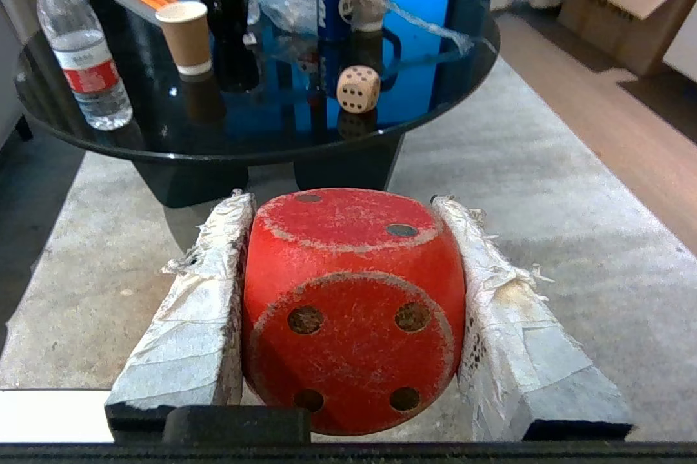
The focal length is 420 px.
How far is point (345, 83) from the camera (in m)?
0.579
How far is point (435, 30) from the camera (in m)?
0.746
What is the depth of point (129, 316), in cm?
89.7
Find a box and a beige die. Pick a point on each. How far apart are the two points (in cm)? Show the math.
Box: at (628, 26), depth ≈ 150.3 cm
Beige die: at (359, 82), depth ≈ 57.4 cm
Gap across the image ≈ 124.0 cm
Depth gap = 150.3 − 57.4 = 92.9 cm
Total distance = √(gap across the image² + depth gap²) = √(124.0² + 92.9²) = 154.9 cm
